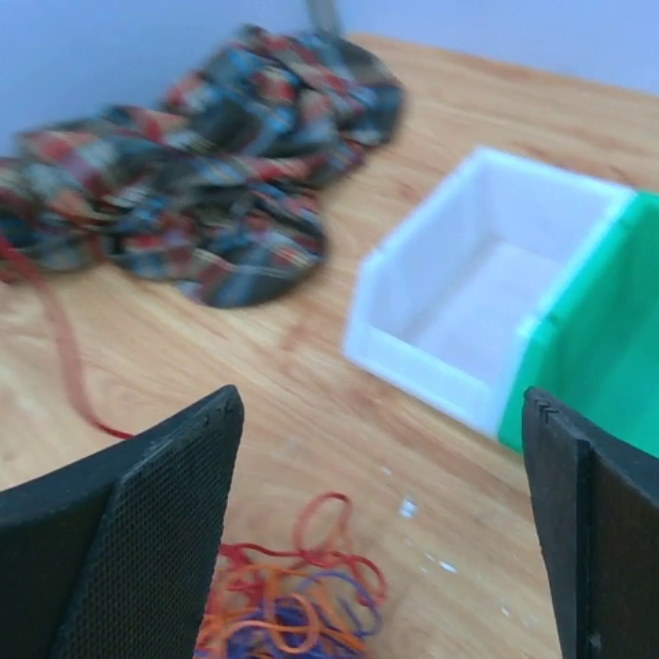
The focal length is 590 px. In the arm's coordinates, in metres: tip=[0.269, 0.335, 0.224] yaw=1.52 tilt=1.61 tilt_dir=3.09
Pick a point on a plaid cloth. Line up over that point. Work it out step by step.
Plaid cloth: at (166, 191)
Spot straight below the gripper: (457, 636)
Offset right in the image ≈ -0.219 m
Offset up in the image ≈ 0.327 m
Image right, in the arm's axes = (cos(yaw), sin(yaw)) = (cos(1.52), sin(1.52)) = (0.051, 0.999)
Image up, in the arm's axes = (-sin(yaw), cos(yaw)) = (-0.999, 0.051)
Move = offset right · image right + offset up · image up = -0.219 · (0.051, 0.999) + 0.327 · (-0.999, 0.051) = (-0.338, -0.202) m
New position = tip + move = (0.269, 0.335) + (-0.338, -0.202) = (-0.069, 0.133) m
Length of the move = √((-0.338)² + (-0.202)²) = 0.394 m
Lined up to begin with (within 0.02 m)? 0.394 ≥ 0.02, so no
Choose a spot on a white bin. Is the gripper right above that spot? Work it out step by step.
White bin: at (466, 273)
Spot straight below the gripper: (457, 636)
Offset right in the image ≈ 0.021 m
Offset up in the image ≈ 0.257 m
Image right, in the arm's axes = (cos(yaw), sin(yaw)) = (cos(1.52), sin(1.52)) = (0.051, 0.999)
Image up, in the arm's axes = (-sin(yaw), cos(yaw)) = (-0.999, 0.051)
Move = offset right · image right + offset up · image up = 0.021 · (0.051, 0.999) + 0.257 · (-0.999, 0.051) = (-0.256, 0.034) m
New position = tip + move = (0.269, 0.335) + (-0.256, 0.034) = (0.013, 0.369) m
Length of the move = √((-0.256)² + 0.034²) = 0.258 m
Lined up (within 0.02 m)? 0.258 ≥ 0.02, so no
